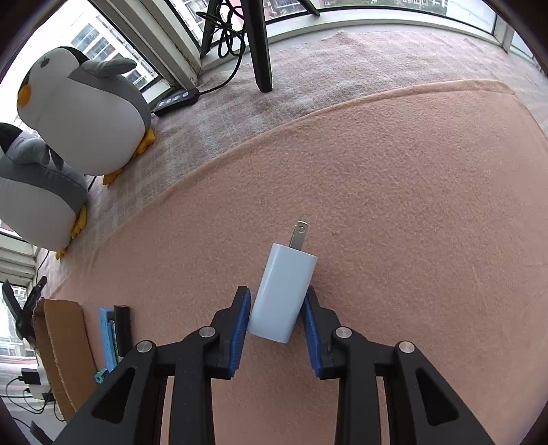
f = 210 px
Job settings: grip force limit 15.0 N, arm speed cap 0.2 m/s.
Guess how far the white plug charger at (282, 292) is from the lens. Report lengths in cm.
The white plug charger at (282, 292) sits about 10.0cm away.

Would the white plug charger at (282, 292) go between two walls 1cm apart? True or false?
false

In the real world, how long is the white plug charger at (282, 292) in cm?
I'd put the white plug charger at (282, 292) at 6.3cm.

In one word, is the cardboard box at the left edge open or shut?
Open

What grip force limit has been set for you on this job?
15.0 N

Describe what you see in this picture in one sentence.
A two-fingered gripper is at a small white block with a metal prong over a pinkish-brown mat, with two grey and white penguin plush toys and an open cardboard box off to the left.

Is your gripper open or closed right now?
It is partly open, with its fingers apart around a white object.

